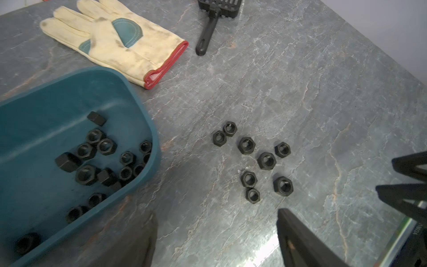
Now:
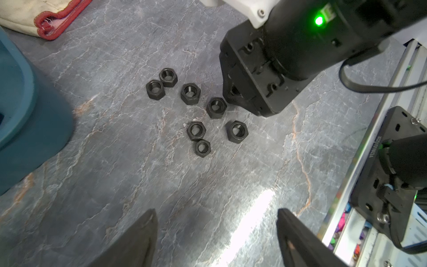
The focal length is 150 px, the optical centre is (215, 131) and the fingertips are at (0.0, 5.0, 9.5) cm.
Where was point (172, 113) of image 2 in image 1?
[229, 159]
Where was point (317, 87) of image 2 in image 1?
[361, 152]
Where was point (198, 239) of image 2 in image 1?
out of view
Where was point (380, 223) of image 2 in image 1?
out of view
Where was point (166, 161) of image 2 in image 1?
[222, 201]
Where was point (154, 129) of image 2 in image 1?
[215, 171]
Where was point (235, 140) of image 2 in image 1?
[281, 194]
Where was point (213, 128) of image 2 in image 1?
[262, 178]
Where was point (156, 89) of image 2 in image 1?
[219, 137]
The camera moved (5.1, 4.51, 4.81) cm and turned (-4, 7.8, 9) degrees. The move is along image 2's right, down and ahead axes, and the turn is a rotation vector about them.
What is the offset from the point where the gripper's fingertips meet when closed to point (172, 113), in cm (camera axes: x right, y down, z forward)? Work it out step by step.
Same point in image 1: (229, 159)
Lens distortion: small
Without the rotation = (229, 159) rotated by (4, -7.8, -9) degrees = (212, 147)
Parallax in x = 212 - 172 = 40 px
Pixels from centre = 212 - 215 = -3 px
Depth = (focal length * move right - pixels from centre * move ahead) / parallax = (150 * 5.1 - (-3) * 4.81) / 40 = (765 - (-14.43)) / 40 = 779.43 / 40 = 19.5 cm
Right of the camera = (x - centre x) * depth / focal length = (172 - 215) * 19.5 / 150 = -5.6 cm
Down from the camera = (y - centre y) * depth / focal length = (113 - 131) * 19.5 / 150 = -2.3 cm
Offset = (right, down, depth) - fingertips = (-5.6, -2.3, 19.5) - (0.0, 5.0, 9.5) = (-5.6, -7.3, 10.0) cm
Between the fingers? no
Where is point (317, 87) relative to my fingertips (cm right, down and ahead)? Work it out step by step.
Same point in image 1: (361, 152)
Lens distortion: small, but non-square pixels can throw off triangulation
Estimated depth ≈ 24.4 cm
Right of the camera ≈ 16.7 cm
Down from the camera ≈ -6.7 cm
Offset = (right, down, depth) - fingertips = (16.7, -6.7, 24.4) - (0.0, 5.0, 9.5) = (16.7, -11.7, 14.9) cm
Between the fingers? no
